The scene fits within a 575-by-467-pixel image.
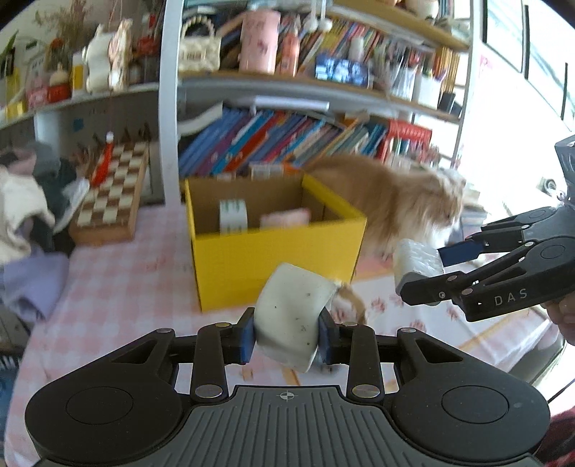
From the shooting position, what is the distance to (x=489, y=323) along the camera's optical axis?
36.0 cm

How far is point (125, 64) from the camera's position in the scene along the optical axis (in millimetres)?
436

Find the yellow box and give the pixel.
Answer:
[273,259]

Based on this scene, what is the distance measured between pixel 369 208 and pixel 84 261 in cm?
56.5

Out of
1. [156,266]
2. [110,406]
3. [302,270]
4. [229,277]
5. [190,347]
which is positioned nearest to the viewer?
[110,406]

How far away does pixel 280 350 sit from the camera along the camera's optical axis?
131 millimetres

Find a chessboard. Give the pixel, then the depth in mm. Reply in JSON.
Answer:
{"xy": [115, 194], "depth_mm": 471}

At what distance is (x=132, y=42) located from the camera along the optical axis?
441 mm

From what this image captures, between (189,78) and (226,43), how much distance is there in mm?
132

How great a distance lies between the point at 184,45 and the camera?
44.5cm

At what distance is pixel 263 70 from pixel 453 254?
560 millimetres

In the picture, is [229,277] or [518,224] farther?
[229,277]

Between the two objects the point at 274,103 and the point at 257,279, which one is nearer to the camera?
the point at 257,279

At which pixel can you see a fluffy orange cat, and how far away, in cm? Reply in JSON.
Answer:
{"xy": [395, 201], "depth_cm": 50.1}

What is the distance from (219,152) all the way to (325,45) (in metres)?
0.429

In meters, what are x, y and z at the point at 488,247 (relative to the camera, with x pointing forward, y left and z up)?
(0.185, -0.172, 0.000)

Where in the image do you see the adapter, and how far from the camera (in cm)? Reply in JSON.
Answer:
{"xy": [411, 260], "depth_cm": 20.3}

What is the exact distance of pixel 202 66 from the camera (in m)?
0.488

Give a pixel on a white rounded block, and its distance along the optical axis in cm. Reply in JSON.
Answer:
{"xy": [291, 316], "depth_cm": 13.4}

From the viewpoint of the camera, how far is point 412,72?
0.599 metres

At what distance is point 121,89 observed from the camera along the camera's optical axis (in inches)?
17.72

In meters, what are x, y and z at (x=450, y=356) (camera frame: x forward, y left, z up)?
(0.071, -0.053, -0.036)
